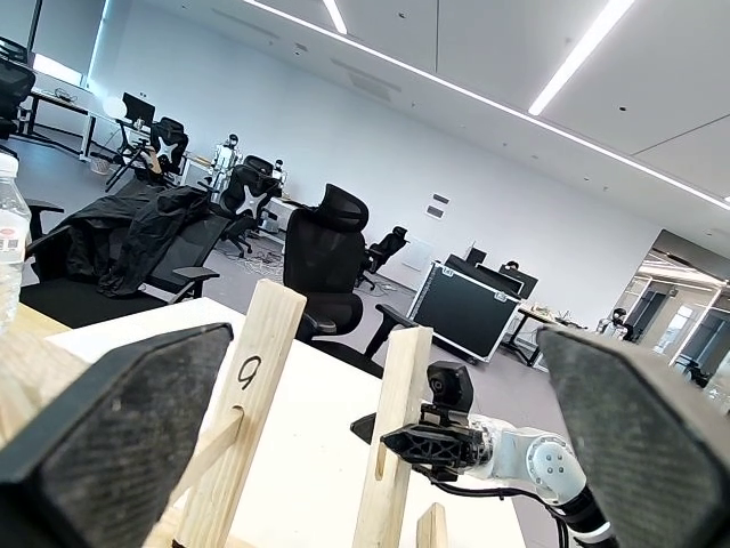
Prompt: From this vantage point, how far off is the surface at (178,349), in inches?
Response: 3

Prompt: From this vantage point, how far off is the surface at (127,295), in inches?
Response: 44

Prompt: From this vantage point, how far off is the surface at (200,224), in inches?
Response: 48

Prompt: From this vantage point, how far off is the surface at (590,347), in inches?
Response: 3

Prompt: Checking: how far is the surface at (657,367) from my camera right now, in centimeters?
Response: 6

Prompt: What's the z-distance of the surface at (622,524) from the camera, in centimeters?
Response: 6

